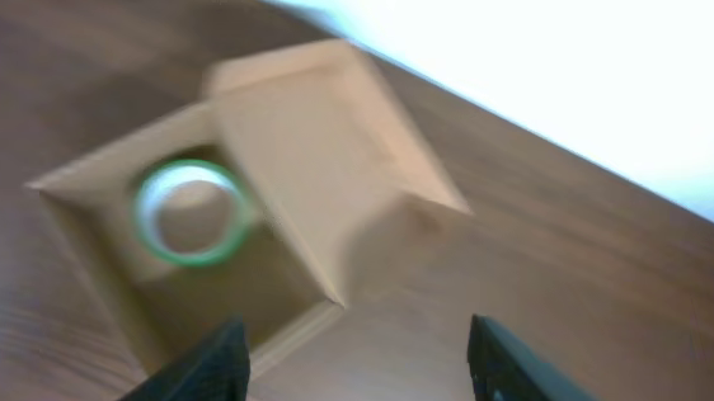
the green tape roll at pixel (179, 173) approach depth from fingertips:
27 cm.
sideways alignment to the green tape roll at pixel (179, 173):
Left: 16 cm.
